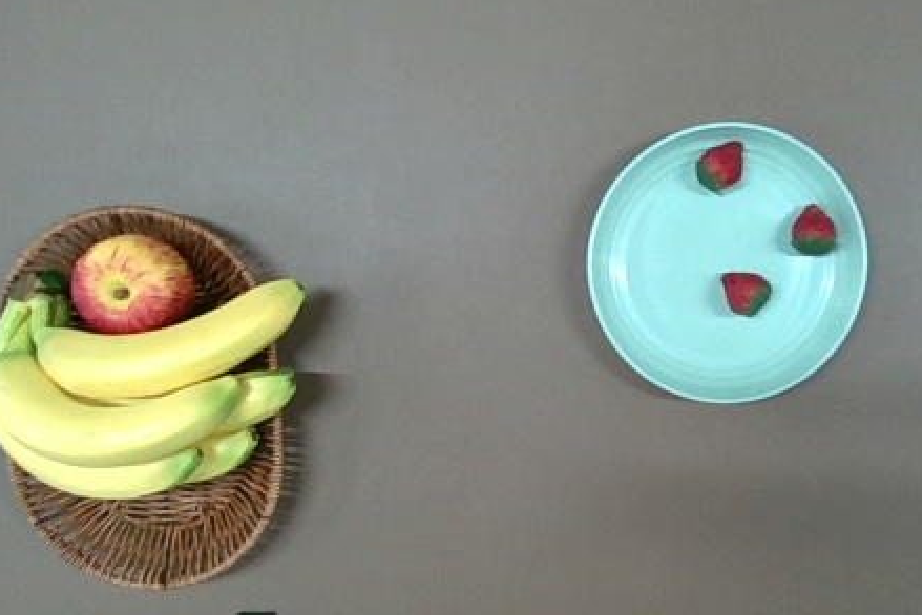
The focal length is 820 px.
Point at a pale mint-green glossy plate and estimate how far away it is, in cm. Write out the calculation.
Location: (664, 238)
Opposite edges: (727, 122), (727, 401)
Span in the image = 401 - 122 = 279 px
Physical span ≈ 19.9 cm
Depth = focal length × physical span / span in the image = 820 × 19.9 / 279 = 58.5 cm
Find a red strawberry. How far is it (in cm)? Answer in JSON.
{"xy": [721, 164], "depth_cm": 56.6}
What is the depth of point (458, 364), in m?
0.610
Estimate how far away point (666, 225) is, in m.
0.596
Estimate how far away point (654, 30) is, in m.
0.586
